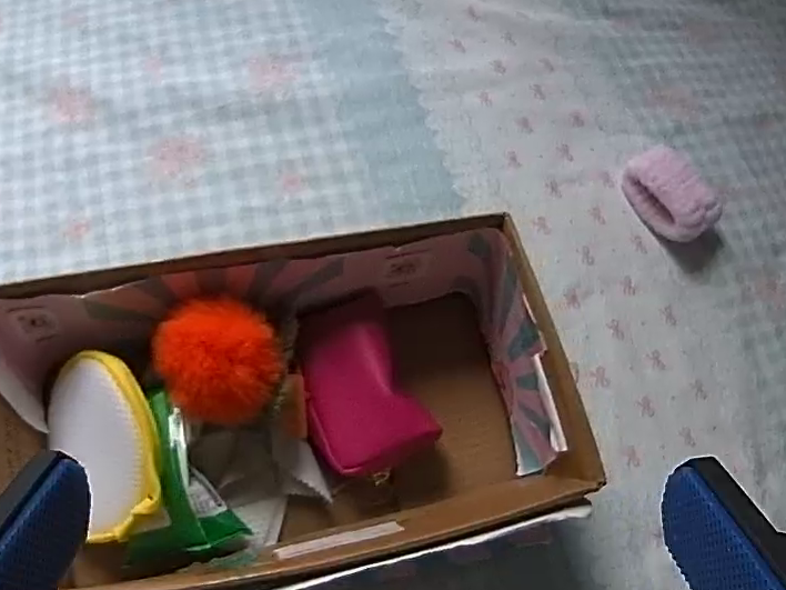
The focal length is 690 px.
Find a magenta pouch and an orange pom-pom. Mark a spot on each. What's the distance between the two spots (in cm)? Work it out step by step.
Magenta pouch: at (369, 402), depth: about 38.5 cm
Orange pom-pom: at (219, 352), depth: about 35.1 cm
Difference across the image: about 8.4 cm
Depth difference = 38.5 - 35.1 = 3.4 cm
Distance = sqrt(difference across the image^2 + depth difference^2) = sqrt(8.4^2 + 3.4^2) = 9.1 cm
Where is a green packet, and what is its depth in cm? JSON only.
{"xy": [191, 508], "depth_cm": 35.2}
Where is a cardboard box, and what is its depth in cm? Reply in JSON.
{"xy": [557, 363], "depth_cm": 35.8}
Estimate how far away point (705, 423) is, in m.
0.447
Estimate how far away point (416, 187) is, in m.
0.514
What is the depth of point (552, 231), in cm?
50.9
